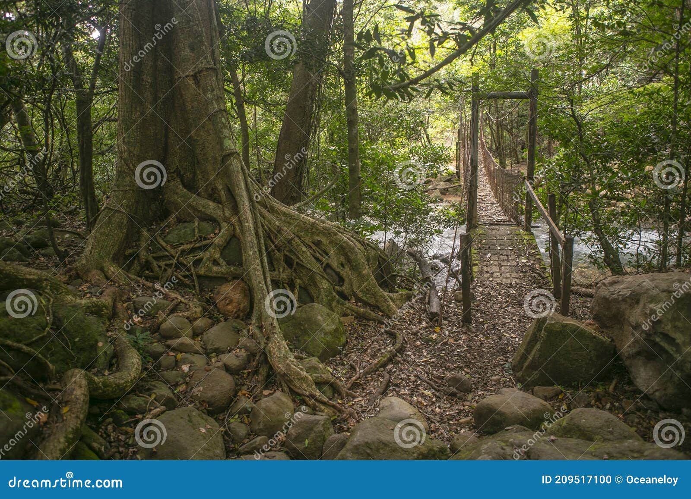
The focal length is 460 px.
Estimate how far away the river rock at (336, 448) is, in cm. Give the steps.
Edges: (343, 433), (322, 459)
Physical size ≈ 23.4 cm
Size in pixels = √((343 - 322)² + (459 - 433)²) = 33 px
Distance = focal length · physical size / size in pixels = 460 · 23.4 / 33 = 326.2 cm
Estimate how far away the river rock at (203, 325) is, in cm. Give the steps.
Edges: (193, 335), (212, 320)
Physical size ≈ 21.9 cm
Size in pixels = √((212 - 193)² + (335 - 320)²) = 24 px
Distance = focal length · physical size / size in pixels = 460 · 21.9 / 24 = 419.8 cm
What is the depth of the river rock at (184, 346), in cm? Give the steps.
Edges: (164, 344), (202, 348)
Physical size ≈ 30.8 cm
Size in pixels = √((202 - 164)² + (348 - 344)²) = 38 px
Distance = focal length · physical size / size in pixels = 460 · 30.8 / 38 = 372.8 cm
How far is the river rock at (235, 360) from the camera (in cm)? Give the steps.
Edges: (221, 360), (250, 360)
Physical size ≈ 24.7 cm
Size in pixels = 250 - 221 = 29 px
Distance = focal length · physical size / size in pixels = 460 · 24.7 / 29 = 391.8 cm
